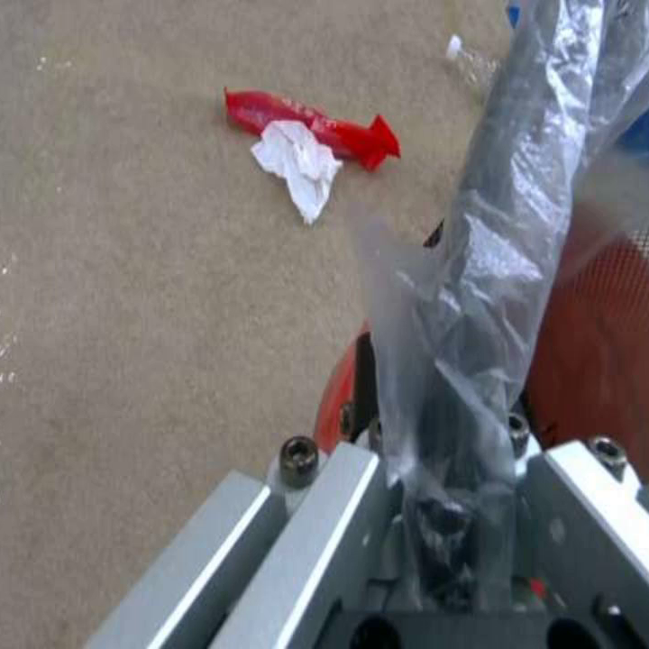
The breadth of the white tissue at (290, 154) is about 7 centimeters.
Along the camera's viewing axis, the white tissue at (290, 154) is 56 centimeters out.
